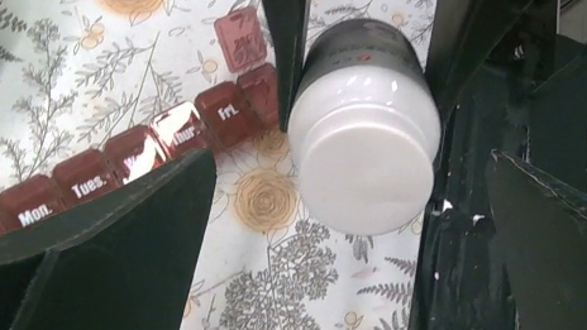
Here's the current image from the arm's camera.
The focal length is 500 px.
### Is the gripper pointing at the white vitamin bottle tightly enough, meaning within 27 millimeters?
Yes

### How far is the small white cap at (363,163) from the end effector fingertips (mm)?
5 millimeters

### Compared with the jaws, is the dark red pill organiser at (229,113) on the left or the right?
Left

### what's the forward distance to the dark red pill organiser at (229,113) from the fingertips along the gripper's pointing direction
Give it in mm.
107 millimeters

